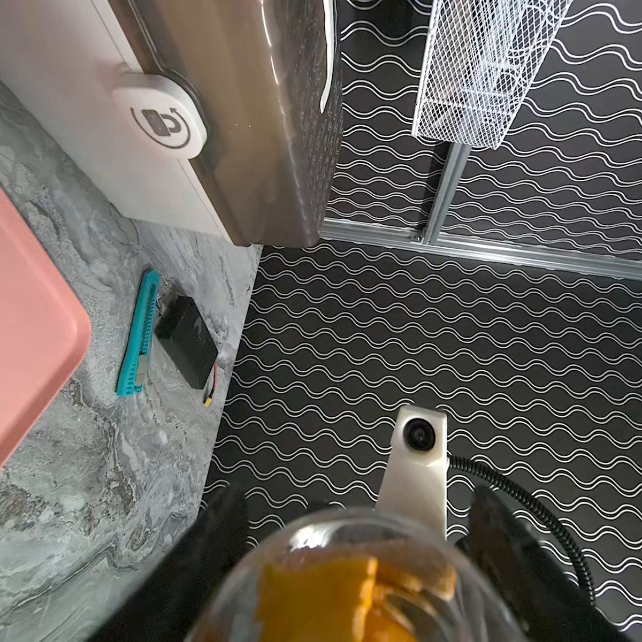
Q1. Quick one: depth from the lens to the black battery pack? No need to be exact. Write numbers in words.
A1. Four hundred ninety-five millimetres

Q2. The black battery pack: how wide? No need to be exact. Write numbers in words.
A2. Seventy-two millimetres

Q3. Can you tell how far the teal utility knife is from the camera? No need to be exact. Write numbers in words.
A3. Four hundred twenty-seven millimetres

